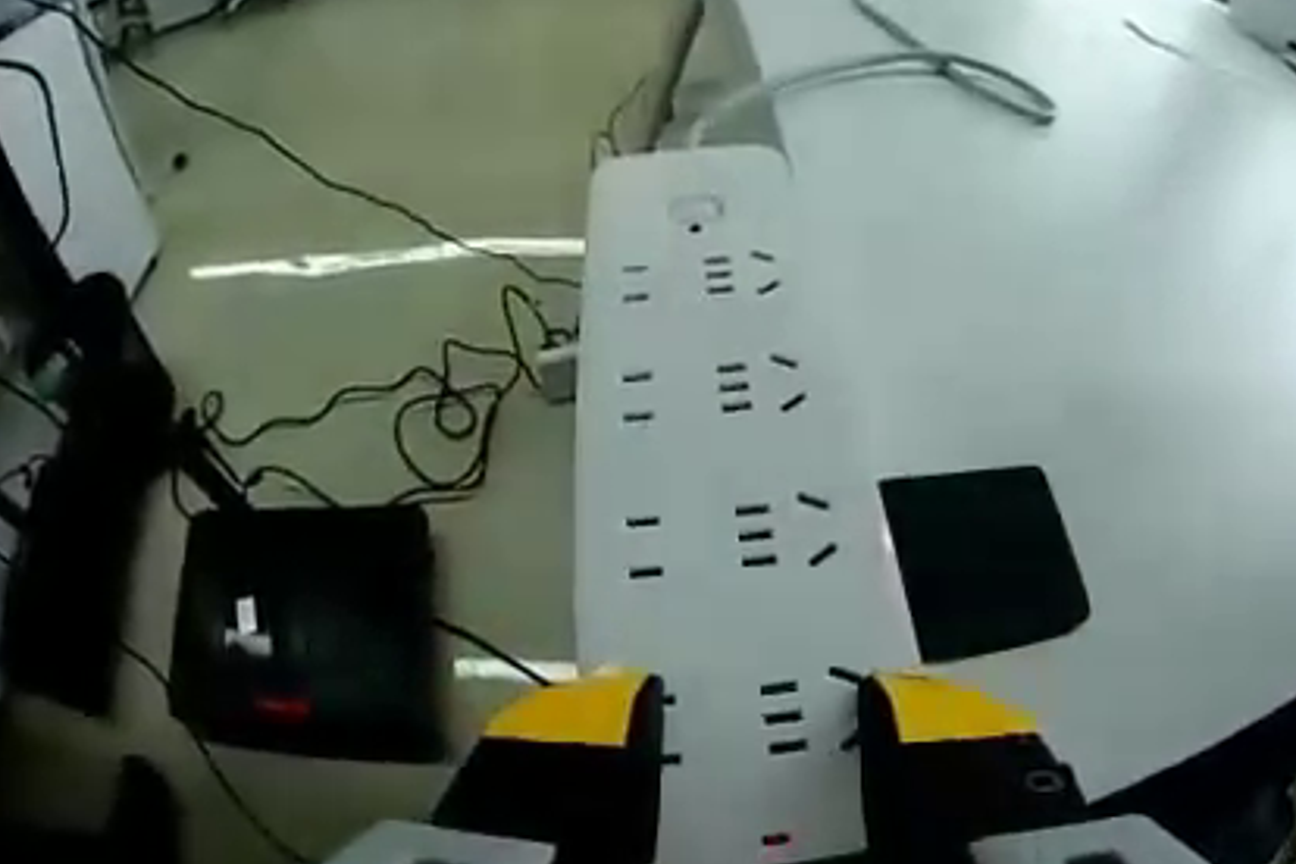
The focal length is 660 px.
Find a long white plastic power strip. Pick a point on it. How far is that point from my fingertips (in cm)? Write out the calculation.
Where the fingertips would meet: pixel (735, 626), depth ~ 12.4 cm
Long white plastic power strip: pixel (718, 461), depth ~ 15.6 cm
Forward = object depth - fingertip depth = 15.6 - 12.4 = 3.2 cm
Right of the fingertips ~ -0.5 cm
Down from the fingertips ~ -2.9 cm
Distance = sqrt(forward**2 + right**2 + down**2) = sqrt(3.2**2 + (-0.5)**2 + (-2.9)**2) = 4.3 cm
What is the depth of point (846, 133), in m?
0.284
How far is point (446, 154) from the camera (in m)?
1.471
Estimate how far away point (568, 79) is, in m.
1.756
